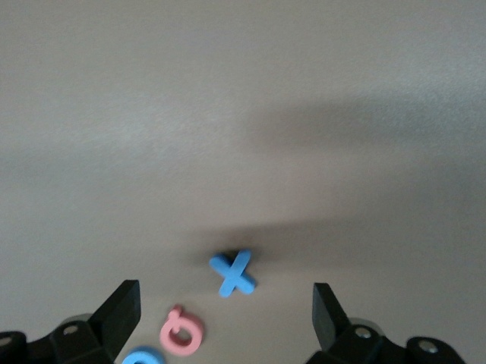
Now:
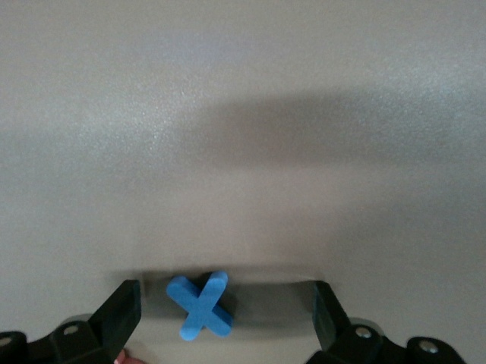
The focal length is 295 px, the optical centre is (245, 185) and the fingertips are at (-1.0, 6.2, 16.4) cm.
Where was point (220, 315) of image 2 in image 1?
[246, 279]
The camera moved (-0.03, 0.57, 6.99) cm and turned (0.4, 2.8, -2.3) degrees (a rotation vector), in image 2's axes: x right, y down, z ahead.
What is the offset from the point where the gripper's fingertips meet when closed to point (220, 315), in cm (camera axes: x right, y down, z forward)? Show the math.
Same point in image 1: (246, 279)
Lens distortion: small
Corrected for the turn = (246, 279) rotated by (-0.4, -2.8, 2.3) degrees = (228, 281)
Shift in y = 281 - 315 = -34 px
Pixels from centre = 281 - 185 = 96 px
Depth = (focal length · move down - pixels from centre · move ahead) / shift = (295 · 0.57 - 96 · 6.99) / (-34) = (168.15 - 671.04) / (-34) = -502.89 / (-34) = 14.8 cm
Right of the camera = (x - centre x) · depth / focal length = (220 - 245) · 14.8 / 295 = -1.3 cm
Down from the camera = (y - centre y) · depth / focal length = (315 - 185) · 14.8 / 295 = 6.5 cm
Offset = (right, down, depth) - fingertips = (-1.3, 6.5, 14.8) - (-1.0, 6.2, 16.4) = (-0.3, 0.3, -1.6) cm
Is that point where the fingertips would close? yes
